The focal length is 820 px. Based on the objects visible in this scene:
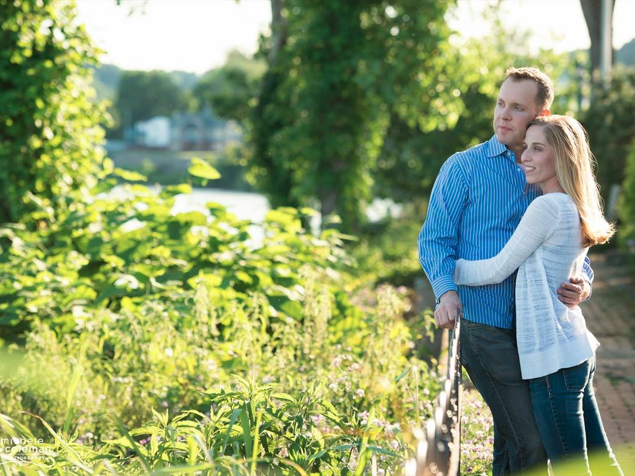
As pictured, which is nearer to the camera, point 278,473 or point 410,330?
point 278,473

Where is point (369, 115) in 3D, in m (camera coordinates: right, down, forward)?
(0.80, -1.89, 12.66)

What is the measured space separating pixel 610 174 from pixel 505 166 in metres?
16.7

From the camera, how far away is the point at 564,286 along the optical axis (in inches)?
112

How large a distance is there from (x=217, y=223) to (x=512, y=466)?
10.5 feet

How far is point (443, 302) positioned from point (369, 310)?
9.44 ft

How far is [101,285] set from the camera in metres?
5.39

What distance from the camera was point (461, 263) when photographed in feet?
9.73

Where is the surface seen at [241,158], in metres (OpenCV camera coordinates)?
(-1.56, -1.65, 16.90)

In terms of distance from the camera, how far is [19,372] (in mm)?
4255

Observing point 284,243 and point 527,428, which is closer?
point 527,428

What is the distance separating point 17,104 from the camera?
7167 mm

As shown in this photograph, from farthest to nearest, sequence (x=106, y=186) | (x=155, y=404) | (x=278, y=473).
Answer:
(x=106, y=186) → (x=155, y=404) → (x=278, y=473)

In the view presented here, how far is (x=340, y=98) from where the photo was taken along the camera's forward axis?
1268cm

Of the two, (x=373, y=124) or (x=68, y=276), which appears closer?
(x=68, y=276)

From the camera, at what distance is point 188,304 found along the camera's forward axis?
4.54m

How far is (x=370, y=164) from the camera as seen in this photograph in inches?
516

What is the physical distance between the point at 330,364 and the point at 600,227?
6.24ft

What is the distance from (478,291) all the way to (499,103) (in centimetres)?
69

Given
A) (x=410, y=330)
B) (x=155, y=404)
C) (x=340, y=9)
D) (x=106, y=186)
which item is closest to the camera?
(x=155, y=404)

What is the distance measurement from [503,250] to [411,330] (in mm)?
2289

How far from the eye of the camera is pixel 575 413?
2.80m

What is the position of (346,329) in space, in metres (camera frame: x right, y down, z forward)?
(0.18, 0.57, 5.05)
